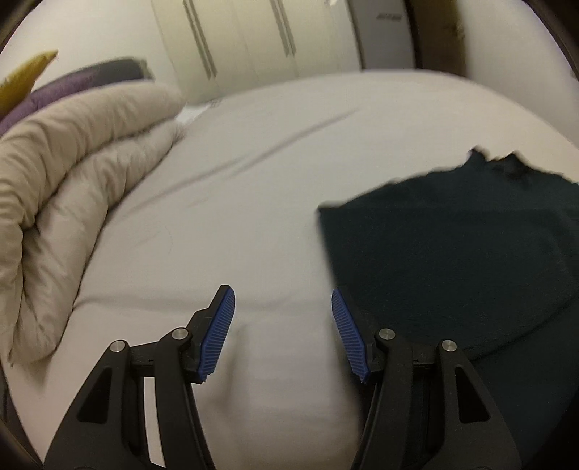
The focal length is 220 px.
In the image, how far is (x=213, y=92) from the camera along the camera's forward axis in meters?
1.971

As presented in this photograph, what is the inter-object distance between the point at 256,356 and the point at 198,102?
101.67 inches

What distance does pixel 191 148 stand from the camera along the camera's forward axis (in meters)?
0.552

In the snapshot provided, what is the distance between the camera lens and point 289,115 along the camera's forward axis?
55.2 cm

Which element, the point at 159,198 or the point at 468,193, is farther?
the point at 159,198

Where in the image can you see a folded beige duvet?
(72, 188)

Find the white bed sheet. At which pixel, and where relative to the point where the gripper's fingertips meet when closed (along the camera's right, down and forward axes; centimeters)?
(235,217), offset (-5.4, -5.4, 12.5)

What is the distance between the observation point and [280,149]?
376mm

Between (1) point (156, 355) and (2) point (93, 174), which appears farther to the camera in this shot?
(2) point (93, 174)

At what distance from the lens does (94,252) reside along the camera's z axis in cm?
29.3

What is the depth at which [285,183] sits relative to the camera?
28.4 centimetres

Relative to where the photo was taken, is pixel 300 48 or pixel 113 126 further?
pixel 300 48

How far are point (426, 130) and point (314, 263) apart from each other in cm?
36.8

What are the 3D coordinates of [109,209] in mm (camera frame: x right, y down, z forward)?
(-392, -56, 399)

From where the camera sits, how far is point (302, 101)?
0.672 meters

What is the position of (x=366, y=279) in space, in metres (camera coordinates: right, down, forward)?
(0.058, 0.031, 0.146)

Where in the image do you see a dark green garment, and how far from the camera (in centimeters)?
[452,246], 13.8 centimeters

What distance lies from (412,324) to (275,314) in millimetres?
96

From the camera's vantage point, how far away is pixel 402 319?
117 millimetres

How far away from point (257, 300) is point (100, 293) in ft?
0.734
